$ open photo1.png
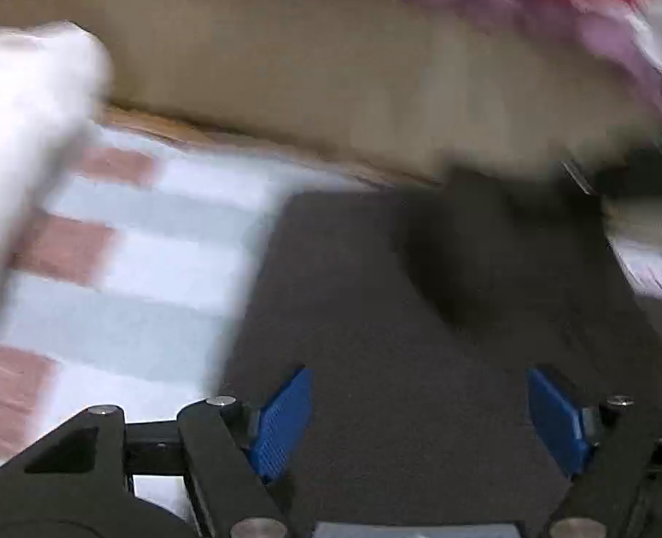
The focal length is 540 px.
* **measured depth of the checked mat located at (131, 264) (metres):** 0.32
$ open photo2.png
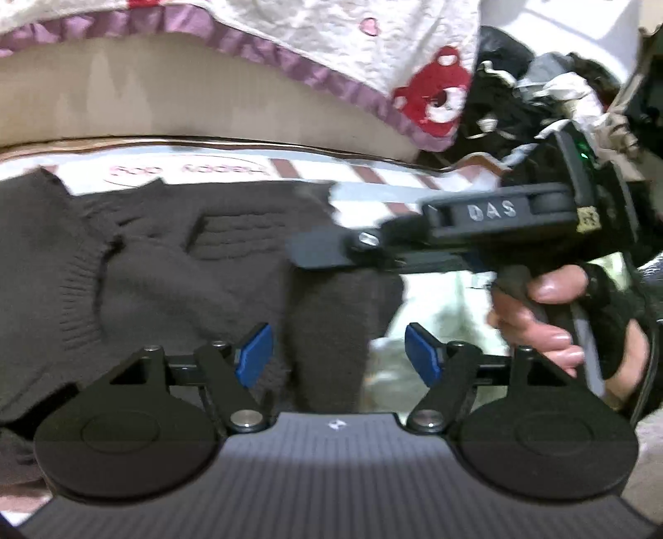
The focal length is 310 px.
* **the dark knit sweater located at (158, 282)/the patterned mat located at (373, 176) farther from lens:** patterned mat
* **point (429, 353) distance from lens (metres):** 0.11
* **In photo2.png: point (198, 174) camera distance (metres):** 0.42
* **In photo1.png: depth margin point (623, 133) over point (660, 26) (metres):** 0.08
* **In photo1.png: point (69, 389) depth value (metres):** 0.24
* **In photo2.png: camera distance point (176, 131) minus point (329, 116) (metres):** -0.14
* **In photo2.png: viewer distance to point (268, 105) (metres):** 0.52
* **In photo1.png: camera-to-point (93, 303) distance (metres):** 0.29
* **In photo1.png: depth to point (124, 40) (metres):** 0.52
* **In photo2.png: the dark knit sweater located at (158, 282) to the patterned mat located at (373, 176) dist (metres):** 0.53
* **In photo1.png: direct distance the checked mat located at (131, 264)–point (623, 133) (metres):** 0.54
